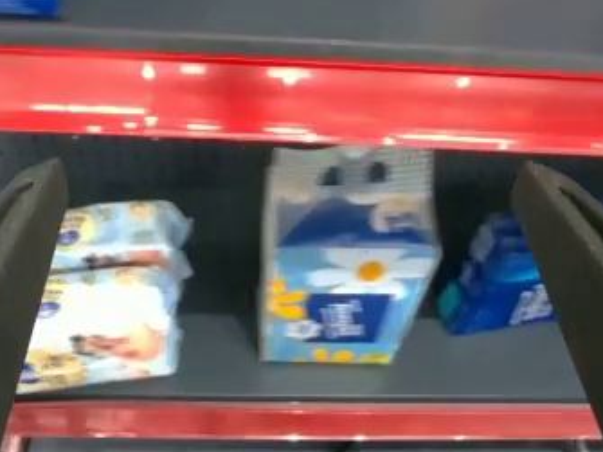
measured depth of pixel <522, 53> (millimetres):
292
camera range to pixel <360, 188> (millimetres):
495
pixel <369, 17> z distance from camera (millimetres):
297
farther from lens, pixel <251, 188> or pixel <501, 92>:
pixel <251, 188>
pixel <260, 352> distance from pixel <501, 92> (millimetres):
414
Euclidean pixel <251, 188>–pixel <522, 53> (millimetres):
506
